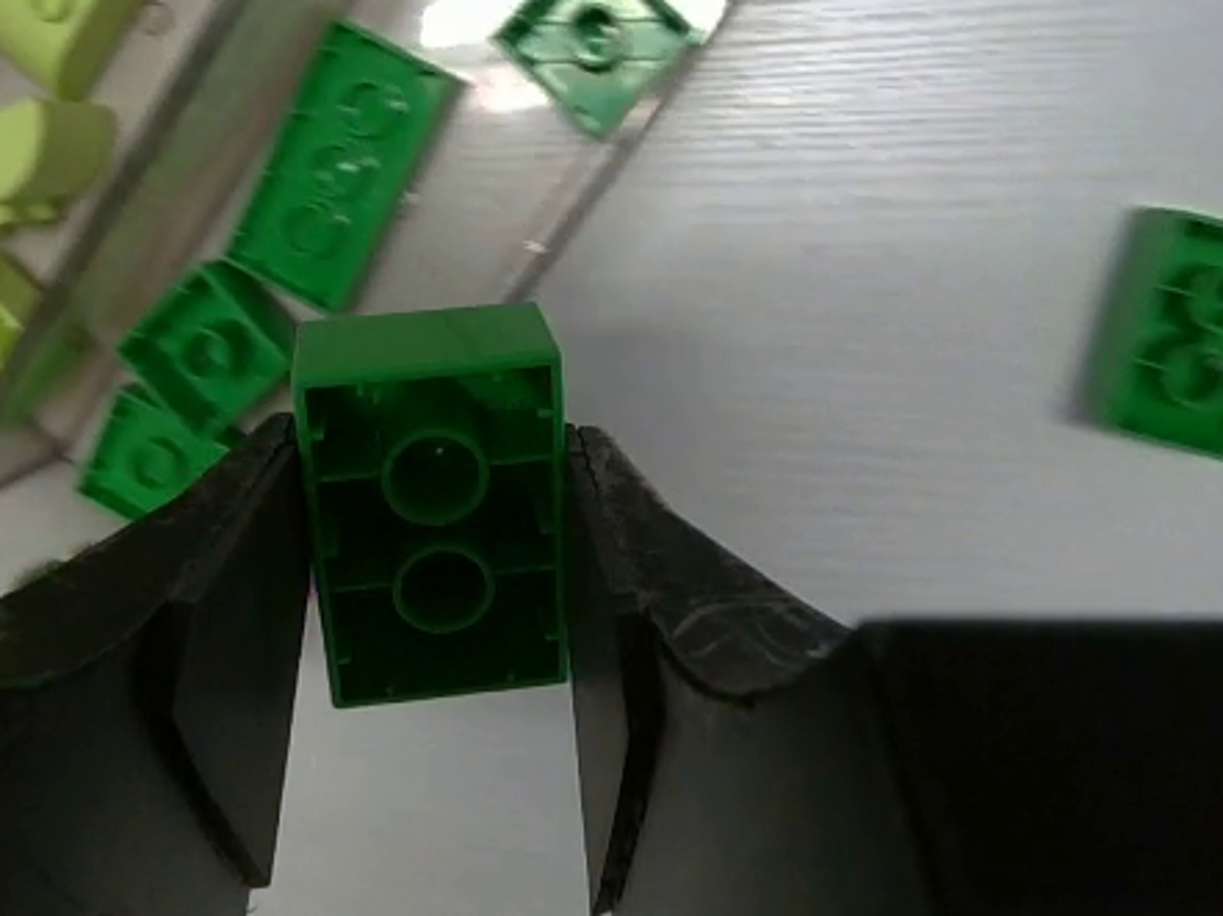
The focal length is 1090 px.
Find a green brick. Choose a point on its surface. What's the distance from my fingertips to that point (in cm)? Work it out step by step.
Where the fingertips would meet: pixel (441, 448), depth ≈ 14.9 cm
Green brick: pixel (355, 134), depth ≈ 25.2 cm
Ahead = object depth - fingertip depth = 25.2 - 14.9 = 10.3 cm
Right of the fingertips ≈ -2.4 cm
Down from the fingertips ≈ -6.1 cm
Total distance = √(ahead² + right² + down²) = √(10.3² + (-2.4)² + (-6.1)²) = 12.2 cm
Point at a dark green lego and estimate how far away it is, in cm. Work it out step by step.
Position in the image: (430, 410)
Opposite edges: (422, 314), (449, 693)
Size in pixels = √((449 - 422)² + (693 - 314)²) = 380 px
Real size ≈ 4.9 cm
Distance from the camera = focal length · real size / size in pixels = 1090 · 4.9 / 380 = 14.1 cm
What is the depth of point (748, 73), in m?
0.250
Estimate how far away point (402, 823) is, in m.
0.291
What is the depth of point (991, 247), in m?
0.246
